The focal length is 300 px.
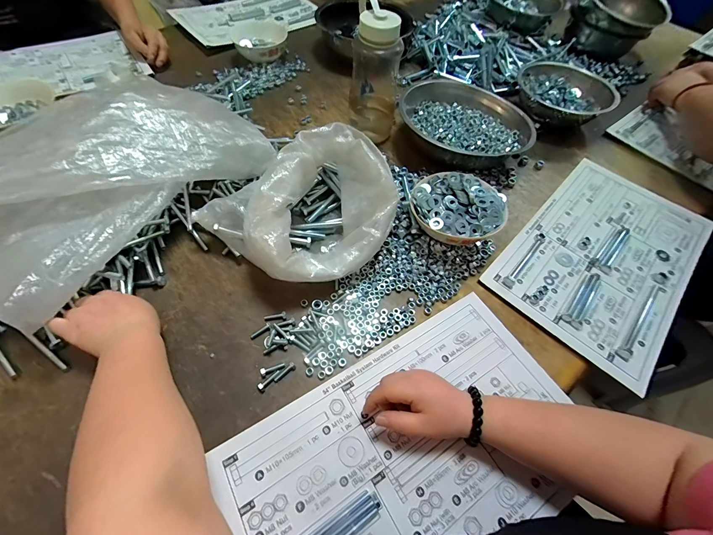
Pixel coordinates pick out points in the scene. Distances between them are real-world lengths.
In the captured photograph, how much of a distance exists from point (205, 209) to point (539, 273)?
0.512 meters

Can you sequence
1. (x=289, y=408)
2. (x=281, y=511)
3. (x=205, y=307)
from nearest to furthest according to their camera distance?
(x=281, y=511) → (x=289, y=408) → (x=205, y=307)

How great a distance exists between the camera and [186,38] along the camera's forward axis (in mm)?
798

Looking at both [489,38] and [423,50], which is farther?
[489,38]

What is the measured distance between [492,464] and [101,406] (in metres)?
0.375

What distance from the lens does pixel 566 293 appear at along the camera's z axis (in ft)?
1.506

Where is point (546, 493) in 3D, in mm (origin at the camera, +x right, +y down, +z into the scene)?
(202, 241, 322)

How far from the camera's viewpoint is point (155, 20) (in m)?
1.840

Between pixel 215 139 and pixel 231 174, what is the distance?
0.053 metres

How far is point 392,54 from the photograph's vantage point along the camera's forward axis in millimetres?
524

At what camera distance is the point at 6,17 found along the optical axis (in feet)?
2.209

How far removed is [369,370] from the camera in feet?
1.256

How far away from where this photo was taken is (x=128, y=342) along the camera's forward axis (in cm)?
28.9

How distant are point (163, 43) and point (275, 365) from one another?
807 millimetres

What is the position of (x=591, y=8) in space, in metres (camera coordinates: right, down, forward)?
(0.630, -0.695, 0.813)

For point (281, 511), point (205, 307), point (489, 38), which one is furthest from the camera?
point (489, 38)

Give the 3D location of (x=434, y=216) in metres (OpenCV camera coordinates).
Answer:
(0.114, -0.073, 0.440)

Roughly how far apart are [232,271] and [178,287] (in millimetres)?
74

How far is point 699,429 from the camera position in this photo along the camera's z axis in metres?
1.162

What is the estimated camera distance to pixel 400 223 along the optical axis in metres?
0.494

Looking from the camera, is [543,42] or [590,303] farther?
[543,42]

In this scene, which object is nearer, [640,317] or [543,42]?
[640,317]

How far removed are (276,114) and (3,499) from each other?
69.4 cm
